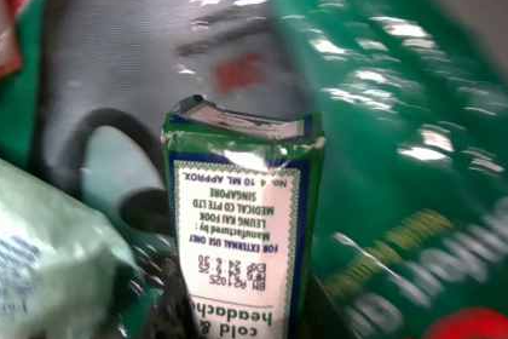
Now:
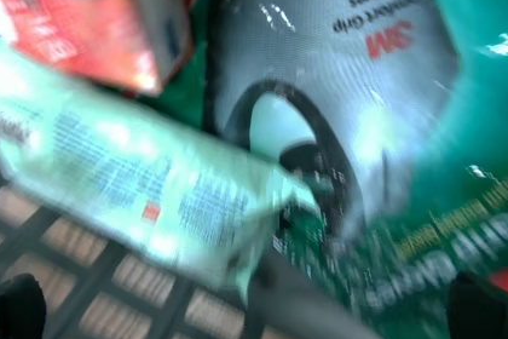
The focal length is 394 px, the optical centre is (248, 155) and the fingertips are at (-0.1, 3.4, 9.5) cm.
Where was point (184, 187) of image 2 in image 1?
out of view
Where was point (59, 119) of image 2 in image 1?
out of view
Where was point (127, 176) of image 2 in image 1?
out of view
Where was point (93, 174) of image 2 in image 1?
out of view
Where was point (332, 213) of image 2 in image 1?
[174, 284]
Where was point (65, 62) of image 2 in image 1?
out of view
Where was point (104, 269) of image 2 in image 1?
out of view
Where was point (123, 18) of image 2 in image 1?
out of view
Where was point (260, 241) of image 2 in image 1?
[85, 318]
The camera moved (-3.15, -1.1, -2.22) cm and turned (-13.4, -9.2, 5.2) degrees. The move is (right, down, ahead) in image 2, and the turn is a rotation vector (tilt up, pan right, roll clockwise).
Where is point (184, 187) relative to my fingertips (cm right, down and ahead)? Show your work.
Same point in image 1: out of view, so can't triangulate
Depth by eye: about 12.6 cm
Right of the camera = (x - centre x) * depth / focal length = (184 - 248) * 12.6 / 394 = -2.0 cm
Down from the camera = (y - centre y) * depth / focal length = (187 - 155) * 12.6 / 394 = 1.0 cm
Offset = (right, down, depth) - fingertips = (-2.0, 1.0, 12.6) - (-0.1, 3.4, 9.5) = (-1.9, -2.4, 3.1) cm
Between the fingers? no
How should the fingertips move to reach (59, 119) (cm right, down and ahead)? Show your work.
Same point in image 1: out of view, so can't triangulate
Depth by eye: about 12.5 cm
Right of the camera = (x - centre x) * depth / focal length = (59 - 248) * 12.5 / 394 = -6.0 cm
Down from the camera = (y - centre y) * depth / focal length = (119 - 155) * 12.5 / 394 = -1.1 cm
Offset = (right, down, depth) - fingertips = (-6.0, -1.1, 12.5) - (-0.1, 3.4, 9.5) = (-5.9, -4.5, 3.0) cm
Between the fingers? no
